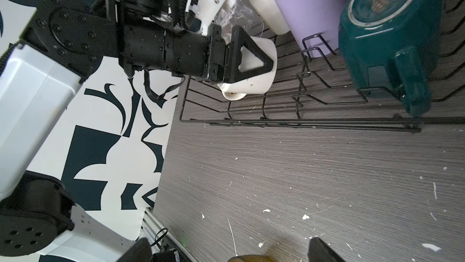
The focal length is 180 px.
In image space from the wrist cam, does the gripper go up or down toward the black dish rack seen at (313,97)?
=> Per the wrist feed, pointing the jaws at the black dish rack seen at (313,97) needs a move up.
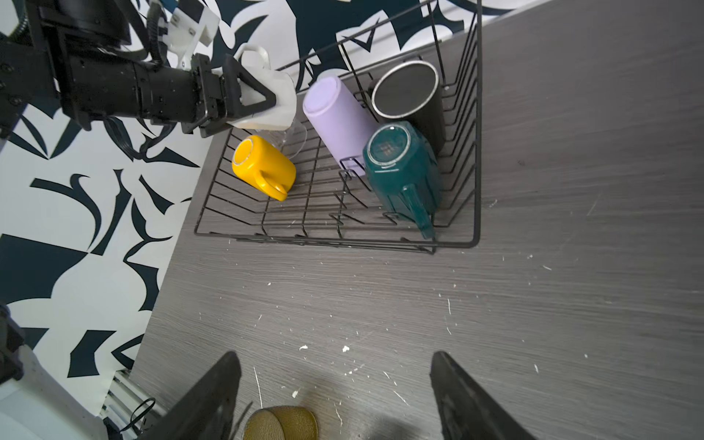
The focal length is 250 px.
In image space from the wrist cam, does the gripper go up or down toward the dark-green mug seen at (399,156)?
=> Per the wrist feed, pointing the jaws at the dark-green mug seen at (399,156) needs a move up.
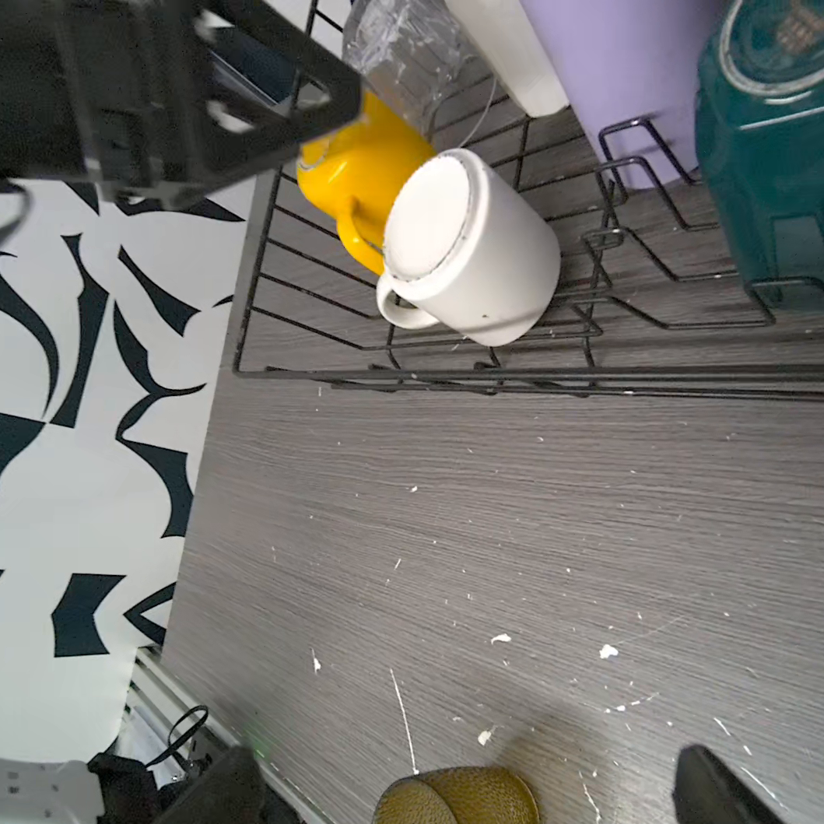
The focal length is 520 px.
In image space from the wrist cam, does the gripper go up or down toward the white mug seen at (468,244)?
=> Per the wrist feed, pointing the jaws at the white mug seen at (468,244) needs a move up.
